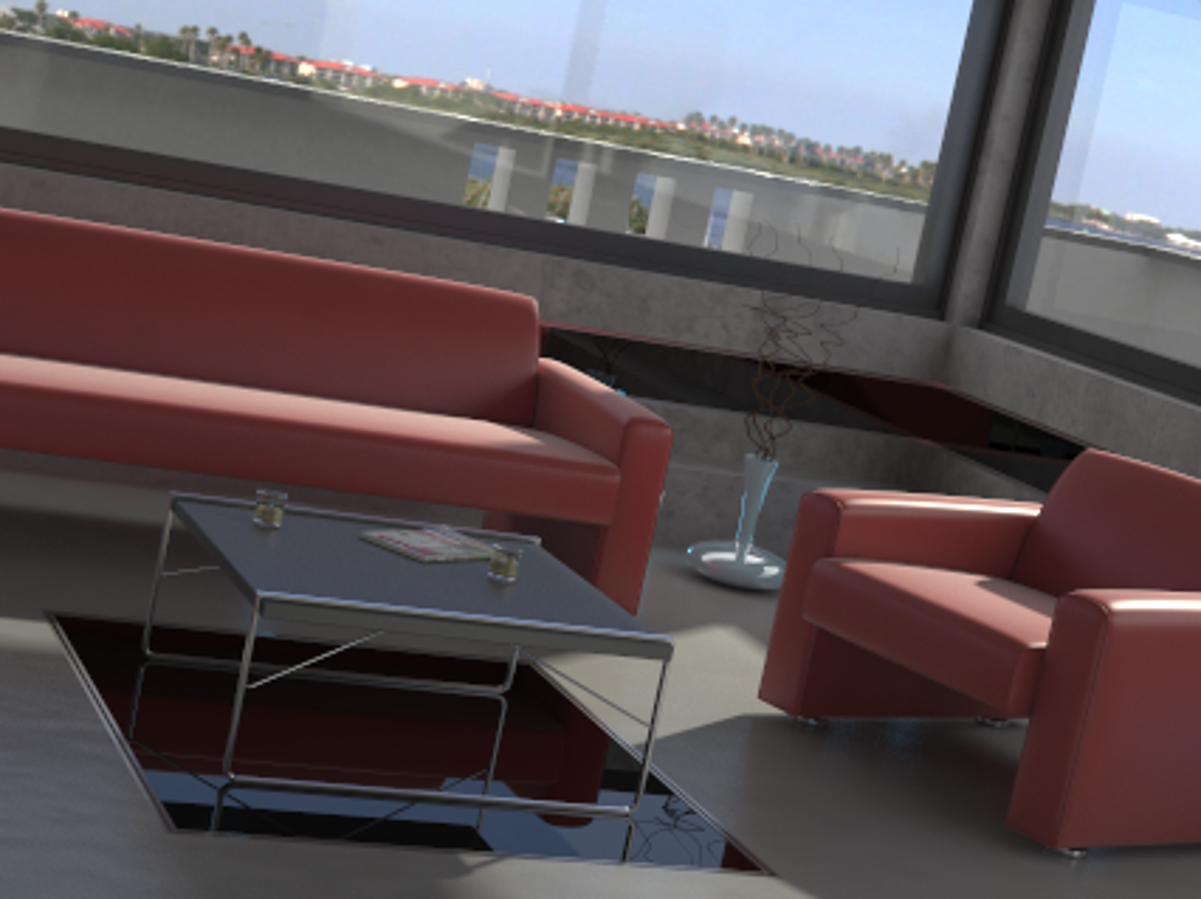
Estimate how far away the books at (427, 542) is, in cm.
637.0
